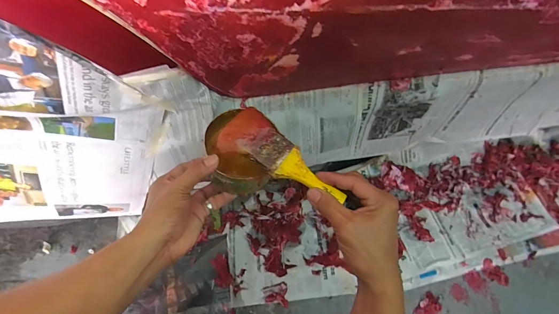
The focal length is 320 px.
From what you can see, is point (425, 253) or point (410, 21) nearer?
point (410, 21)

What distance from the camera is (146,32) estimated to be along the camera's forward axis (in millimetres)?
320

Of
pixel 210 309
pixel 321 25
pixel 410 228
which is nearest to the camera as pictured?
pixel 321 25

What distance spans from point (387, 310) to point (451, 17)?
1.125 feet

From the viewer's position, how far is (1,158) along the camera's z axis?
1.567 feet

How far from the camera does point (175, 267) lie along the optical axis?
694mm

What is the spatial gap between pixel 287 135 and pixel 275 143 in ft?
0.649

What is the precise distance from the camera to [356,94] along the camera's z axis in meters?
0.536

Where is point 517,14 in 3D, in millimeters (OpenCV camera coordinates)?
(297, -179, 400)

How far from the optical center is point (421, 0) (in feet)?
1.171

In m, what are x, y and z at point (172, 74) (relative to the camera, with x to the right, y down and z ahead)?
(-0.130, -0.100, 0.387)

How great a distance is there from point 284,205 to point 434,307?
387 millimetres

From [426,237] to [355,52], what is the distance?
1.690 feet

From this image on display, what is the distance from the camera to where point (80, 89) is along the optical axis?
1.230 ft

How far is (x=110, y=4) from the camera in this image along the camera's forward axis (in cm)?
28.4

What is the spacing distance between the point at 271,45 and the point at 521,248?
758 millimetres

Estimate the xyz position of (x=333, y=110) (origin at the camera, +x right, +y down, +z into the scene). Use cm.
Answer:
(9.4, -8.1, 55.3)

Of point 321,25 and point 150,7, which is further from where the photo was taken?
point 321,25

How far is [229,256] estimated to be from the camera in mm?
700

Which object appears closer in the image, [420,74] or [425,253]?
[420,74]

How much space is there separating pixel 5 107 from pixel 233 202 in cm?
48.6

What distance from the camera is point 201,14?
31.5 cm

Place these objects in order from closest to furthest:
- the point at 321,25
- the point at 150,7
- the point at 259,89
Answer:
the point at 150,7
the point at 321,25
the point at 259,89
